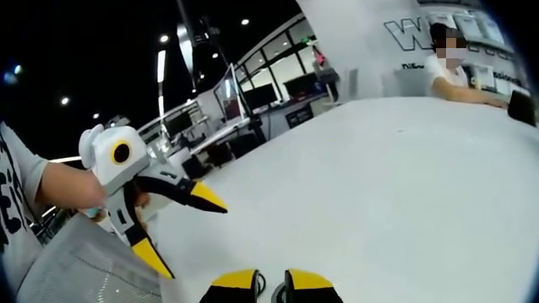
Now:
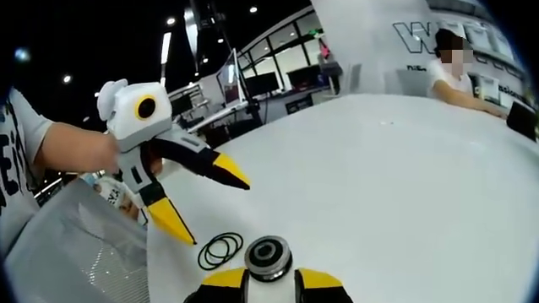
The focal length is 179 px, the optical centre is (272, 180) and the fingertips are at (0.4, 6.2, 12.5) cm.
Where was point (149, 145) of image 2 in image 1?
[133, 182]
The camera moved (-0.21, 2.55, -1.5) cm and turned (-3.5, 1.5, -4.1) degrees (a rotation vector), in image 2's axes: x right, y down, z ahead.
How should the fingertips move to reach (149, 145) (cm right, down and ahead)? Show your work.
Match in image 1: (133, 182)
Lens distortion: too large to triangulate
Estimated depth: about 17.5 cm
Right of the camera: about -14.7 cm
Down from the camera: about -4.2 cm
Offset = (right, down, depth) - fingertips = (-14.7, -4.2, 17.5) - (0.4, 6.2, 12.5) = (-15.1, -10.4, 5.0) cm
Between the fingers? no
